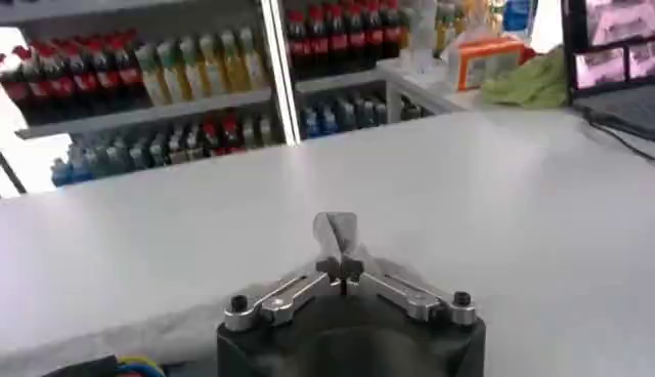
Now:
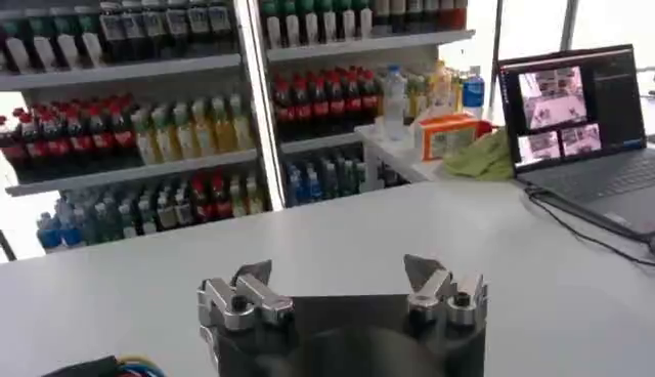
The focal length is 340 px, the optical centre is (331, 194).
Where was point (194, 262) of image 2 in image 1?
[209, 194]
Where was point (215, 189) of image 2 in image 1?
[227, 132]
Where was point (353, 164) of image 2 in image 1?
[373, 106]
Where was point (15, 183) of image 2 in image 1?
[23, 126]
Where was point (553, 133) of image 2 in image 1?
[619, 50]
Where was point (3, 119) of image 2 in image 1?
[3, 57]
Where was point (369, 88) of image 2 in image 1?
[393, 18]
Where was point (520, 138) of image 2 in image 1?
[578, 58]
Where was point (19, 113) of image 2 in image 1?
[19, 50]
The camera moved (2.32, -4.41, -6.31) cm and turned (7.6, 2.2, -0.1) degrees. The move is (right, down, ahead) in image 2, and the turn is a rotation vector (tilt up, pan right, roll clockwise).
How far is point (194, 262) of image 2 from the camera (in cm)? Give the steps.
Same point in image 1: (209, 194)
Lens distortion: small
Without the rotation = (209, 194) rotated by (-7.6, -2.2, 0.1) degrees = (193, 239)
Disparity in y = 239 − 262 = -23 px
Pixels from centre = 239 − 194 = 45 px
Depth = (focal length × move down − pixels from centre × move ahead) ÷ disparity = (340 × (-4.41) − 45 × (-6.31)) ÷ (-23) = (-1499.4 − (-283.95)) ÷ (-23) = -1215.45 ÷ (-23) = 52.8 cm
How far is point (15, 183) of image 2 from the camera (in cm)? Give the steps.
Same point in image 1: (23, 126)
Lens distortion: small
Without the rotation = (23, 126) rotated by (-7.6, -2.2, 0.1) degrees = (4, 170)
Disparity in y = 170 − 183 = -13 px
Pixels from centre = 170 − 194 = -24 px
Depth = (focal length × move down − pixels from centre × move ahead) ÷ disparity = (340 × (-4.41) − (-24) × (-6.31)) ÷ (-13) = (-1499.4 − 151.44) ÷ (-13) = -1650.84 ÷ (-13) = 127.0 cm
